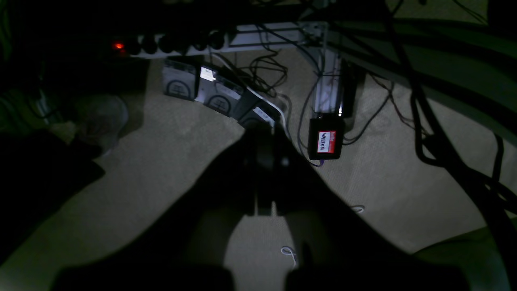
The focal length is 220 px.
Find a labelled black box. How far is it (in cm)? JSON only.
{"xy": [327, 140], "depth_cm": 62.4}
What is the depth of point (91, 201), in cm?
91.4
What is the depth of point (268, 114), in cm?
67.2
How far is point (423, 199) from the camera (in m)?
0.882
